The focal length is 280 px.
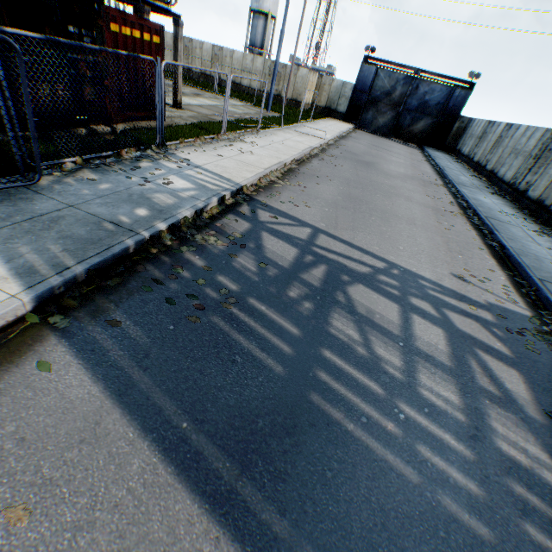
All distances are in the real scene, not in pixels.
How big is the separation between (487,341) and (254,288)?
3976mm

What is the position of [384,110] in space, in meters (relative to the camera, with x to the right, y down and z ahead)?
(11.74, -17.92, 29.94)

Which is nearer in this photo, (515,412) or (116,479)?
(116,479)

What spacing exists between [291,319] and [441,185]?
591 inches

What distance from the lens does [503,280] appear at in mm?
6699

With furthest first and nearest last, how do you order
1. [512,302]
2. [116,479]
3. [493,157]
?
1. [493,157]
2. [512,302]
3. [116,479]

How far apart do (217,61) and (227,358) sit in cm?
3653

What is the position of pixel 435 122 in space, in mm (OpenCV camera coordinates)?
(16738, -16103, 29031)

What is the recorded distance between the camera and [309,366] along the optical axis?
338cm

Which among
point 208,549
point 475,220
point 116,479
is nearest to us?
point 208,549

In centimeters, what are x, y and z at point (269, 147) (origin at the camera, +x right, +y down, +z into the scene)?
(-28, -547, 1179)

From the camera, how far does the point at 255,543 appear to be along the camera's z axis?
2010 mm

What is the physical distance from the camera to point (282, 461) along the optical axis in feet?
8.14

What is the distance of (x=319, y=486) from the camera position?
238cm

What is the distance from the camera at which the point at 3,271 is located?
3.24 metres

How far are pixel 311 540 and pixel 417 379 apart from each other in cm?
226

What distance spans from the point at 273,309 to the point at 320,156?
11.9 metres

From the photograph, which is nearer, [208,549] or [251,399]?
[208,549]

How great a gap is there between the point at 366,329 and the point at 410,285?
6.55 feet

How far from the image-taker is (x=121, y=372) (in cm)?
280

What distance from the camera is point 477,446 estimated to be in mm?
3027

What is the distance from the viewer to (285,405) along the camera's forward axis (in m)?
2.90

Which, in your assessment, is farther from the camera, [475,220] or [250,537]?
[475,220]
